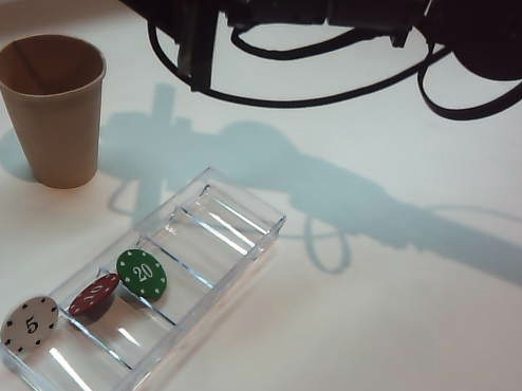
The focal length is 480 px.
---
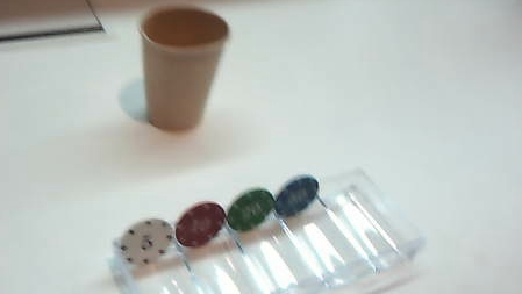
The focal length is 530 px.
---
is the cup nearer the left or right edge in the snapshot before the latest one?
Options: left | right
left
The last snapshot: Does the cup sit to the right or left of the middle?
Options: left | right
left
